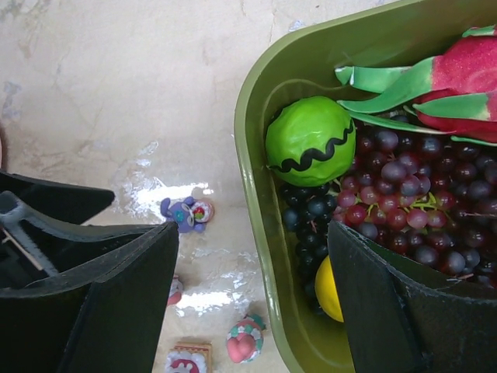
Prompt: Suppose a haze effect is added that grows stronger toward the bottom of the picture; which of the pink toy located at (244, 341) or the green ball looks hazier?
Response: the pink toy

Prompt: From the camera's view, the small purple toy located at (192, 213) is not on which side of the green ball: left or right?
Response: right

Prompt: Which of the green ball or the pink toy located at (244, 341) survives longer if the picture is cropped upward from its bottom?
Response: the green ball

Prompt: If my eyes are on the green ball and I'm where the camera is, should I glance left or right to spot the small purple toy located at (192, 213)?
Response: left

